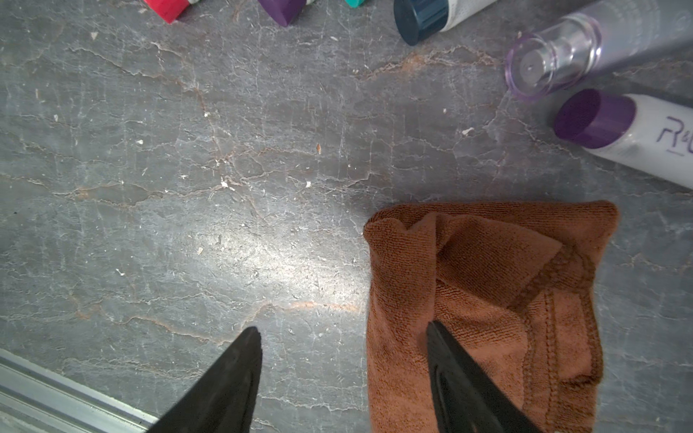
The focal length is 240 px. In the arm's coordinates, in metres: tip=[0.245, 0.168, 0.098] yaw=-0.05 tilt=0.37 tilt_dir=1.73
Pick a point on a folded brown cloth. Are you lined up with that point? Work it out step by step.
Folded brown cloth: pixel (487, 292)
Going straight down, the gripper lands at: (352, 271)
Offset right in the picture ≈ 0.074 m
Offset up in the picture ≈ 0.008 m (as if seen from straight overhead; perspective puts the point's pixel below the landing spot)
Picture right, in the arm's axes = (cos(yaw), sin(yaw)) = (cos(-0.05), sin(-0.05)) = (0.999, -0.050)
Picture up, in the arm's axes = (-sin(yaw), cos(yaw)) = (0.050, 0.999)
Move = offset right × picture right + offset up × picture up = 0.074 × (0.999, -0.050) + 0.008 × (0.050, 0.999) = (0.074, 0.004) m
Goal = tip + move = (0.245, 0.168) + (0.074, 0.004) = (0.319, 0.172) m
Length of the move = √(0.074² + 0.004²) = 0.074 m
Lined up (within 0.02 m)? 0.074 ≥ 0.02, so no
